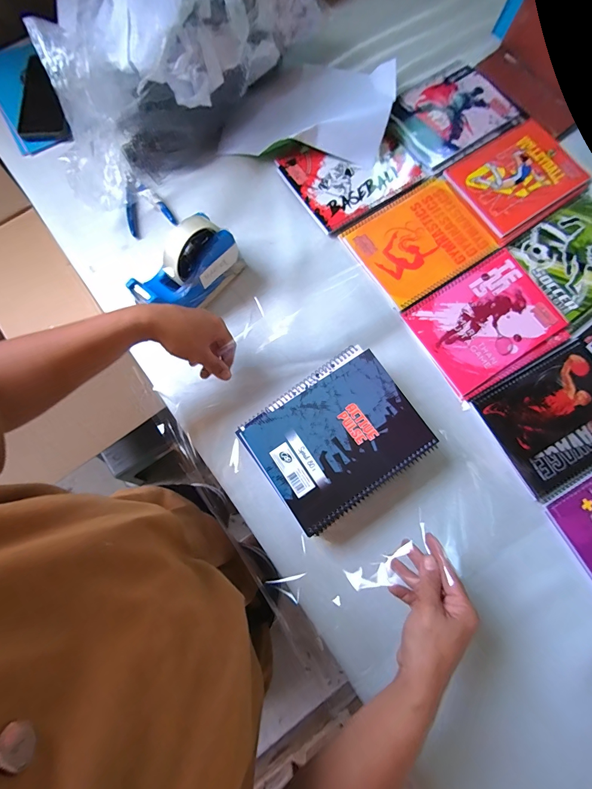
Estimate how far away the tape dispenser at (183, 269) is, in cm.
46.8
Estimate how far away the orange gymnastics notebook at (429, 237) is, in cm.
53.1
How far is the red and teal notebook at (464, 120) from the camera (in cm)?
58.5
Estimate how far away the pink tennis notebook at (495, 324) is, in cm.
50.2
